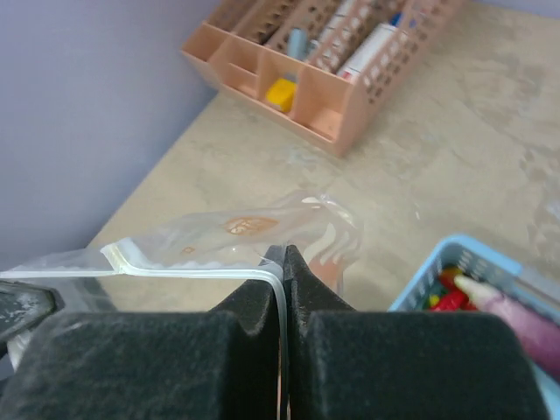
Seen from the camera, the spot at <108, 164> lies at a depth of 24 inches.
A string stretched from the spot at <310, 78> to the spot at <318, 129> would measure 3 inches.
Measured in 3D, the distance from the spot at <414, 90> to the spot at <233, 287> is 15 inches.
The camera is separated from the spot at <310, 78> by 18 inches.
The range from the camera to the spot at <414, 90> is 19 inches.
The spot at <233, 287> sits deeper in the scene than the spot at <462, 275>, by 5 inches.
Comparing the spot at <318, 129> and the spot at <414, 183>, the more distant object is the spot at <318, 129>.
